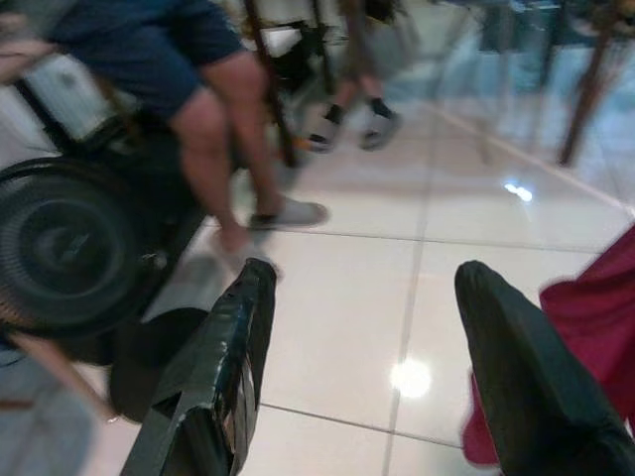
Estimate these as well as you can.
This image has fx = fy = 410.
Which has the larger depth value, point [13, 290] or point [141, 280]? point [141, 280]
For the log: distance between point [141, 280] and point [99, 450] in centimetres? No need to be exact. 40
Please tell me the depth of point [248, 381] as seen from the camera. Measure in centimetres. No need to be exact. 7
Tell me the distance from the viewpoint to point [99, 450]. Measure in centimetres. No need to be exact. 87
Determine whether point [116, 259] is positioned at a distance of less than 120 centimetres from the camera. Yes
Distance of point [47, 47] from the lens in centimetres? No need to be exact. 77
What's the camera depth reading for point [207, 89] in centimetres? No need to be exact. 86
